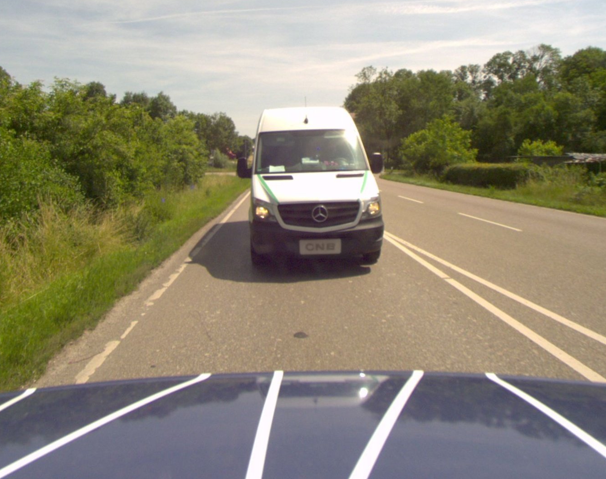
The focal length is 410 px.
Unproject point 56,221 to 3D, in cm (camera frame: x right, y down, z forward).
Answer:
(-534, -39, 864)

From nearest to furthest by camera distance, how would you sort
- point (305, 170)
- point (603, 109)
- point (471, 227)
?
point (305, 170) < point (471, 227) < point (603, 109)

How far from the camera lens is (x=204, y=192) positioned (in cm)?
2127

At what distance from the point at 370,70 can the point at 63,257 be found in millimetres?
63234

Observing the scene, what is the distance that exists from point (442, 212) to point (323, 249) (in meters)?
8.15

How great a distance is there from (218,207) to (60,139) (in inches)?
213

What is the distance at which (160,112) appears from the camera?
69.8 meters

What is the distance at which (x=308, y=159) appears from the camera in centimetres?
794

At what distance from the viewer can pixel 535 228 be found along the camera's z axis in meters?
10.2

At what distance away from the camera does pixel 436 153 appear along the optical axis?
34.0 m

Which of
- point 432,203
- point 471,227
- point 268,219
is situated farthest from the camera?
point 432,203

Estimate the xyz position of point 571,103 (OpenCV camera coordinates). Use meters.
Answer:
(36.22, -18.55, 55.83)

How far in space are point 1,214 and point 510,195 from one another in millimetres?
18992

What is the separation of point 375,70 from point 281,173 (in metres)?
60.6

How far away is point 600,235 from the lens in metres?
9.58

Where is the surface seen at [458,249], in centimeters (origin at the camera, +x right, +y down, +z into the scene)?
(280, 12, 788)

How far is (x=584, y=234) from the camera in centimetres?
960

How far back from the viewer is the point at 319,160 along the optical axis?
8.07m

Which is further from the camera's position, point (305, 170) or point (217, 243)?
point (217, 243)

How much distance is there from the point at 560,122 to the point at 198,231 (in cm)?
6400

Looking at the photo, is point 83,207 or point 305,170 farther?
point 83,207

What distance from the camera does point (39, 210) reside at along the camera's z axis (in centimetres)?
809

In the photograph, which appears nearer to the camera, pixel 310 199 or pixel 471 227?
pixel 310 199
